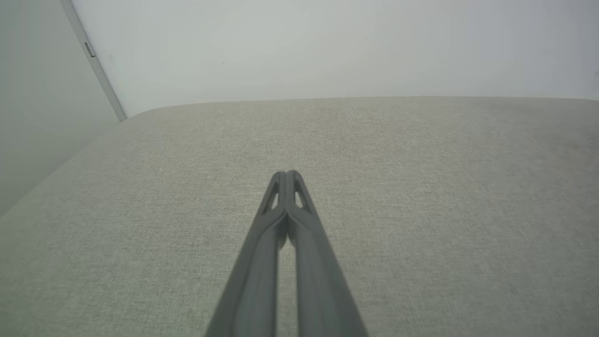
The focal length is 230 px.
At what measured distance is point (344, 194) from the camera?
9.42 inches

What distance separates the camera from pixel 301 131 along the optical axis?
345 mm

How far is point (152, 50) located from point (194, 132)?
16.58 inches

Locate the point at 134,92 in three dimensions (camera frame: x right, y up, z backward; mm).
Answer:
(-497, 211, -683)

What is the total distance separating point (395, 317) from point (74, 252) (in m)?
0.281

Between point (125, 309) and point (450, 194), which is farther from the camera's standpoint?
point (450, 194)

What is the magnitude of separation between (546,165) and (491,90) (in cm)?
49.3

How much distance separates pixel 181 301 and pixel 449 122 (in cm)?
40.3

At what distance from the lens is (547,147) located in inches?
11.31

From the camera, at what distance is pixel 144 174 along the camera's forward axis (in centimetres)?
28.4

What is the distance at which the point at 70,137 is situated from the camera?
1.814 feet

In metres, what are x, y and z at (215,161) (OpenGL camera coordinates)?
(-0.107, 0.000, -0.295)

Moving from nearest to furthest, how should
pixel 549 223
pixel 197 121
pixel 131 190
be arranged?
pixel 549 223 < pixel 131 190 < pixel 197 121

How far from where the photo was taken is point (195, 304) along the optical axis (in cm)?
16.9

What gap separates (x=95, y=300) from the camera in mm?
172

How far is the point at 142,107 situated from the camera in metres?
0.710

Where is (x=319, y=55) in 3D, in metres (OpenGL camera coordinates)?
(0.055, 0.278, -0.599)

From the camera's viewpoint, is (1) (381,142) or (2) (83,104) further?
(2) (83,104)

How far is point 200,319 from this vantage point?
0.531 feet

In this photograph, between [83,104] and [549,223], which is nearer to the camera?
[549,223]

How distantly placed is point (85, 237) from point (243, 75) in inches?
20.94

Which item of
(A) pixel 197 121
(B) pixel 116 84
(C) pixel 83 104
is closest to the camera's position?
(A) pixel 197 121

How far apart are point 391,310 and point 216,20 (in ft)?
2.184
